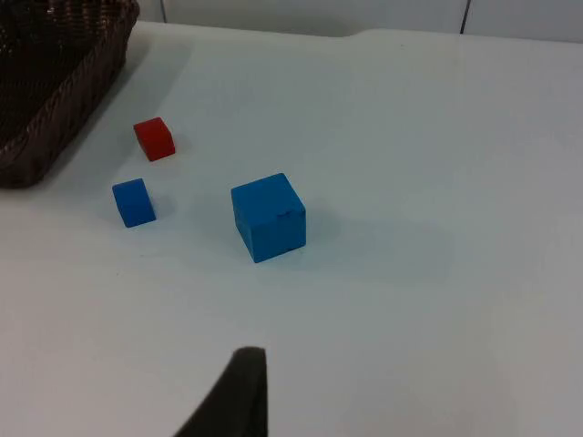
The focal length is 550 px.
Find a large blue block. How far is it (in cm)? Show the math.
Location: (268, 217)
Endpoints: (258, 179), (282, 253)
Size in the image = √((282 - 258)² + (253 - 179)²) = 78 px
Physical size ≈ 6.8 cm
Depth = focal length × physical size / size in the image = 550 × 6.8 / 78 = 47.9 cm
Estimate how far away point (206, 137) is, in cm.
59.5
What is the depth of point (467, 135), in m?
0.592
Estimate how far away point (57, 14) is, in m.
0.664
